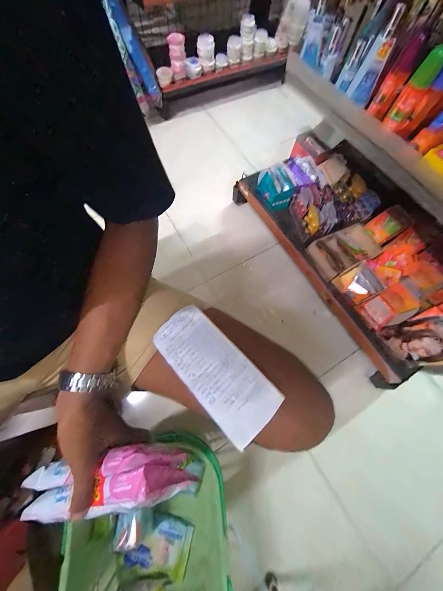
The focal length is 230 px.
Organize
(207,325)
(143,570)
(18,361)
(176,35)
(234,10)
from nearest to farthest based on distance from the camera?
1. (207,325)
2. (18,361)
3. (143,570)
4. (176,35)
5. (234,10)

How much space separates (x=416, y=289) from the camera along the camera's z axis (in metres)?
0.761

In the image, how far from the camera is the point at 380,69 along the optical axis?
451 millimetres

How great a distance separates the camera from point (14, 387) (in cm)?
38.2

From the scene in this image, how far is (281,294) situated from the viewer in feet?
3.029

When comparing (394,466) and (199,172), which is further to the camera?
(199,172)

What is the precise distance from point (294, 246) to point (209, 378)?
0.652m

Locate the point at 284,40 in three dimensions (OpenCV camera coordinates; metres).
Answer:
(0.358, -1.443, 1.188)

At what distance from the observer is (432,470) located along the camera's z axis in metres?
0.666

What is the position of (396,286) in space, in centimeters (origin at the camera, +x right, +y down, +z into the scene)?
(52.4, -3.3, 68.5)

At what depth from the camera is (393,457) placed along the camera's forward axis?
0.704 metres

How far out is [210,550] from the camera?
67.5 centimetres

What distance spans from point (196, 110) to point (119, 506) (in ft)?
5.502

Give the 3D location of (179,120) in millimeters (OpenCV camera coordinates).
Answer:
(-246, -1070, 1315)

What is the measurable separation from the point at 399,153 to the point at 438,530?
0.872 meters

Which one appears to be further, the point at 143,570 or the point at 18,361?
the point at 143,570

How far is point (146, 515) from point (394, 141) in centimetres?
113.2

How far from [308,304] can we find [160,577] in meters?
0.872

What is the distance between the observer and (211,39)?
1127 mm

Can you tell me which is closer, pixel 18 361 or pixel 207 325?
pixel 207 325

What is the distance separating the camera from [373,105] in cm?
48.9

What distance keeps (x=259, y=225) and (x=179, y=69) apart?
3.127 feet

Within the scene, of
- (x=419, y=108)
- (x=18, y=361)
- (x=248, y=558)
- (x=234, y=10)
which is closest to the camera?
(x=18, y=361)
